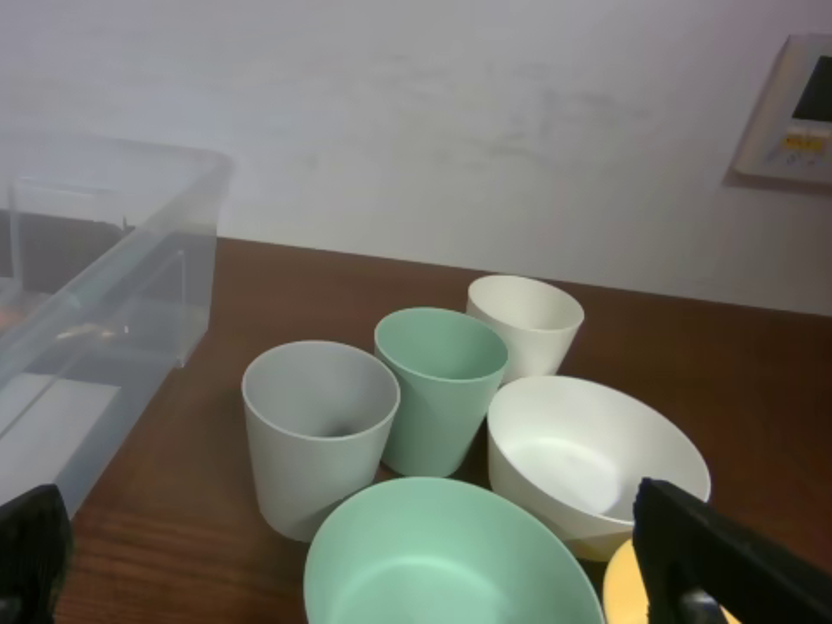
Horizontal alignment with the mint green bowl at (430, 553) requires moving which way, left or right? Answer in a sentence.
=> Horizontally, the mint green bowl at (430, 553) is offset from the gripper to the right.
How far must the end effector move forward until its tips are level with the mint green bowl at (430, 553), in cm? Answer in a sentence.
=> Measured along the approach axis, the fingertips are short of the mint green bowl at (430, 553) by 13.1 centimetres.
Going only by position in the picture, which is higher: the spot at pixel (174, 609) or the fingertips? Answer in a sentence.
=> In the picture, the fingertips appear higher than the spot at pixel (174, 609).
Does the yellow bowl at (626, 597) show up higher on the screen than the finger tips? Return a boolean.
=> False.
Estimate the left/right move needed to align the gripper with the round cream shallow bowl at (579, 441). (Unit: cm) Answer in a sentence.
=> Measured sideways from the fingers, the position of the round cream shallow bowl at (579, 441) is 15.6 centimetres to the right.
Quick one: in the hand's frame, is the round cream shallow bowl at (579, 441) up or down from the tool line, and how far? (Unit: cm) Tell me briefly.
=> Move the gripper 15.9 centimetres down.
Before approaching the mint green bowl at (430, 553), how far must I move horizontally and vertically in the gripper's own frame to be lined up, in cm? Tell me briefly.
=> Move 4.5 centimetres to the right and 15.4 centimetres down.
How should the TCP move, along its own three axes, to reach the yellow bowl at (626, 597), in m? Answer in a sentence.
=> Move 0.120 metres to the right, 0.135 metres down and 0.092 metres forward.
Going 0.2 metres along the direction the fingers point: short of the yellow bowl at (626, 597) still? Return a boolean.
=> false
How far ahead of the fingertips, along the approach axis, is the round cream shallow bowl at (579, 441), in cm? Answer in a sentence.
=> Measured along the approach axis, the fingertips are short of the round cream shallow bowl at (579, 441) by 22.7 centimetres.
